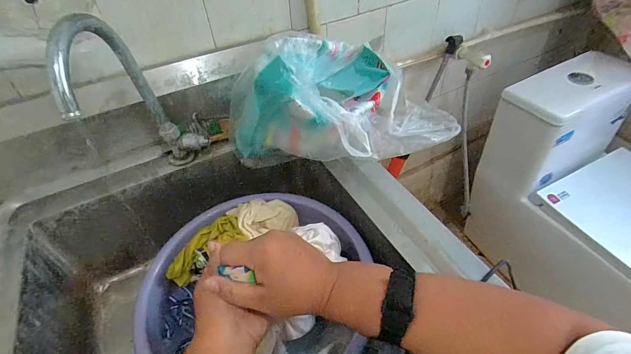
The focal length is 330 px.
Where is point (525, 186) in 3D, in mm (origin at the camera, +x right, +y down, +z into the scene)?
(558, 26, 890)

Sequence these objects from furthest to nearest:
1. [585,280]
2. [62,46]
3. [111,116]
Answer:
[585,280]
[111,116]
[62,46]

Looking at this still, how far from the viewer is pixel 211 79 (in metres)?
0.57

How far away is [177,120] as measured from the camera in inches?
21.95

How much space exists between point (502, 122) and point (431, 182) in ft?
1.40

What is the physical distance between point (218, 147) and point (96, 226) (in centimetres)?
23.2

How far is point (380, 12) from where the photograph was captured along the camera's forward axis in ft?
2.31

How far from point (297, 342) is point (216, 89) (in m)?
0.42

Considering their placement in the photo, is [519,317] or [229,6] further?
[229,6]

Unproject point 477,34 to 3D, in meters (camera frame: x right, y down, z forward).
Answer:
(0.414, -0.367, 0.857)

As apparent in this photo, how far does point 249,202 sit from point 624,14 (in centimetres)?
92.7

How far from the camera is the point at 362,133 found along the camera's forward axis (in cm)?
49.2

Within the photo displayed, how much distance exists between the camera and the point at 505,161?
912 mm

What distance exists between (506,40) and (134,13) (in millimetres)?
908

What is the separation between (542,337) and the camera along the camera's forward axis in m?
0.28

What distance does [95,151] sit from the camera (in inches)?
21.64

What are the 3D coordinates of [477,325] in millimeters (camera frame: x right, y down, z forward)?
(139, 127, 287)

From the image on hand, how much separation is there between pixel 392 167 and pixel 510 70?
1.538 feet

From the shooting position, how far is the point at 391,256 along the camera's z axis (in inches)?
17.50

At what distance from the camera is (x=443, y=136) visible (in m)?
0.53

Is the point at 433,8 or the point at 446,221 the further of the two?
the point at 446,221

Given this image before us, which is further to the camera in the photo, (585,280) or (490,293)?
(585,280)

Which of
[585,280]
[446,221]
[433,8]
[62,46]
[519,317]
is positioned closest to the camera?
[519,317]
